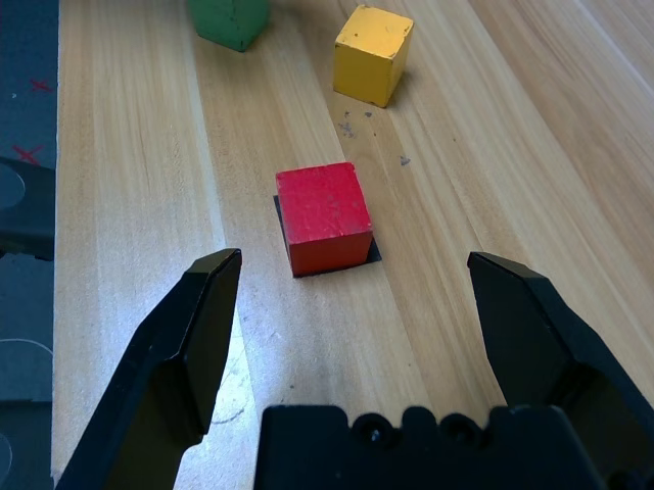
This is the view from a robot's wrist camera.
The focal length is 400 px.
Query: Depth reading at the yellow block seen at [373, 40], in millimeters? A rough figure will do. Answer in a sentence.
Result: The camera is 238 millimetres from the yellow block seen at [373, 40].
Query: Find the true width of the red block seen at [325, 218]. (Unit: millimeters) A rough figure will do. Tell me briefly.
Result: 39 millimetres wide.
Query: Work out which of the green block seen at [230, 22] and the red block seen at [325, 218] is closer to the camera. Answer in a sentence.
Result: The red block is nearer.
Query: How far is it from the red block seen at [325, 218] over to the yellow block seen at [373, 40], in millimeters? A rough figure will do. Tell me briefly.
Result: 126 millimetres or so.
